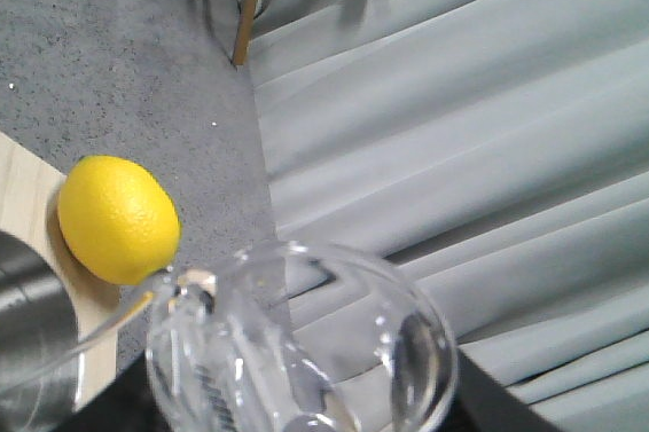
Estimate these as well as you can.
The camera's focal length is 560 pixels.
Am I right that the yellow lemon is wider than 4 centimeters?
Yes.
What's the z-distance of the yellow lemon from the camera, in cm? Round it.
32 centimeters from the camera.
